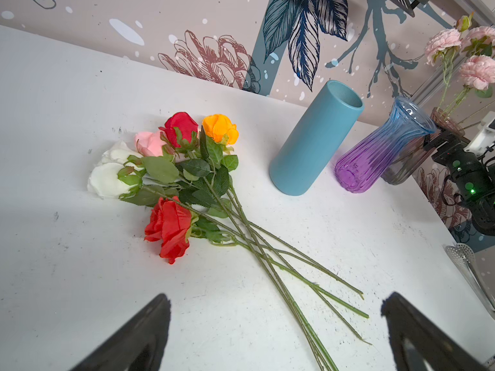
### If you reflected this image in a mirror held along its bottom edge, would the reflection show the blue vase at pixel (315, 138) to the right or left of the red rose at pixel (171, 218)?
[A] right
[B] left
[A] right

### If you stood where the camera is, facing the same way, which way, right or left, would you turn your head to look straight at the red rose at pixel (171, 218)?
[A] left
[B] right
[A] left

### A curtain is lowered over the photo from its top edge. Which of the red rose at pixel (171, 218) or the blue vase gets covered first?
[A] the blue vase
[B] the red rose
[A] the blue vase

